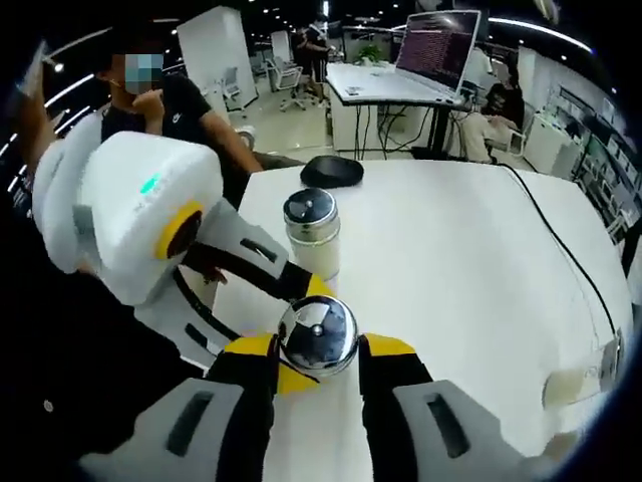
Say how much deeper pixel (265, 88) sits than pixel (425, 74). Roughly is fine. Answer: around 371 cm
I want to know how far pixel (425, 74) is from pixel (460, 351). Roughly is fine. Answer: around 59 cm
How far is pixel (454, 149) from where the picture was taken? Roughly is fine. Answer: around 150 cm
Along the viewing direction, how far away is pixel (236, 158)? Roughly is fine. Answer: around 59 cm
